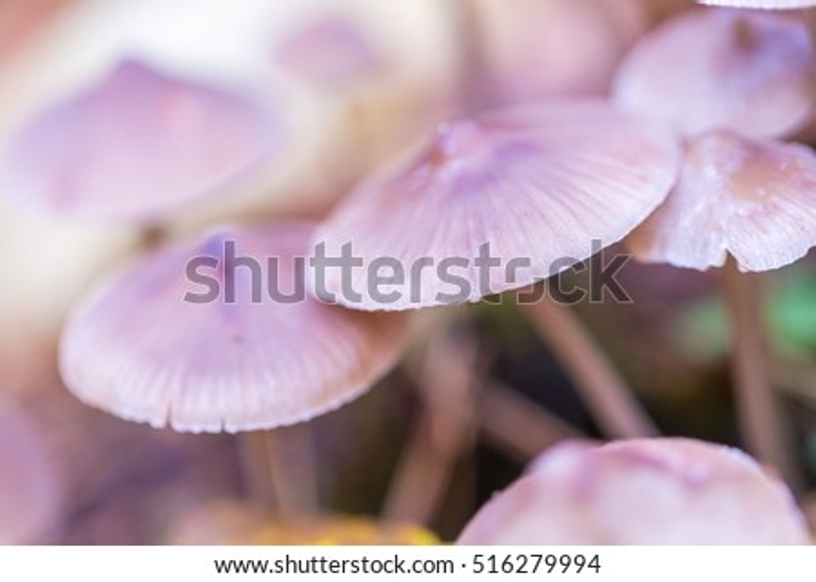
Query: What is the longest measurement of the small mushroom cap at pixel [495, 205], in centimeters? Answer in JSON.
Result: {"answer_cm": 2.5}
